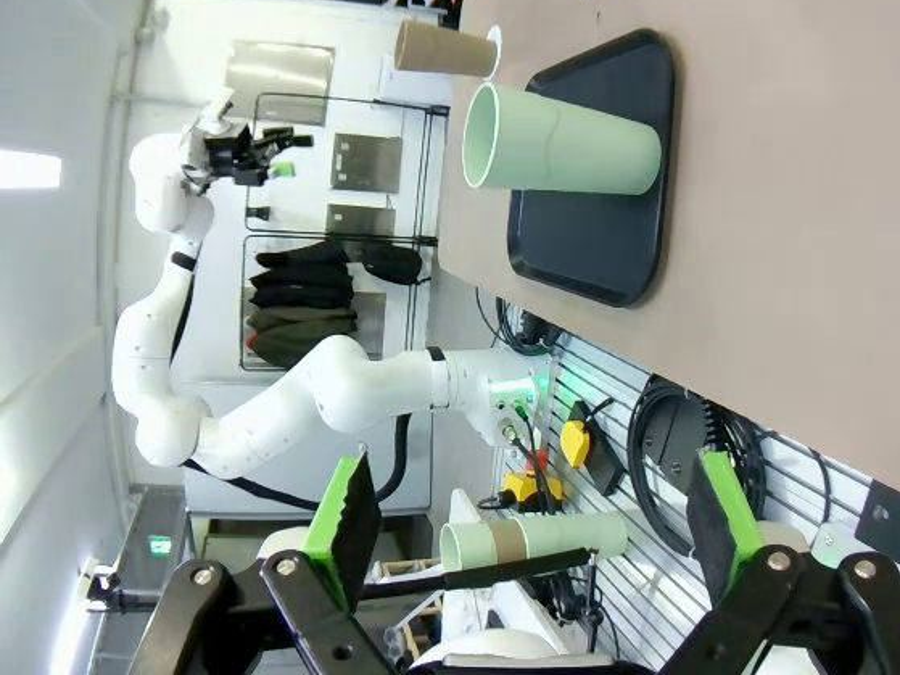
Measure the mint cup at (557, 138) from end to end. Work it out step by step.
Physical size ≈ 17.3 cm
Edges: (465, 134), (661, 143)
Apparent size = √((661 − 465)² + (143 − 134)²) = 196 px
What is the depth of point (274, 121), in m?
3.918
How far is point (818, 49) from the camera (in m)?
0.326
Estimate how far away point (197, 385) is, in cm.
395.1
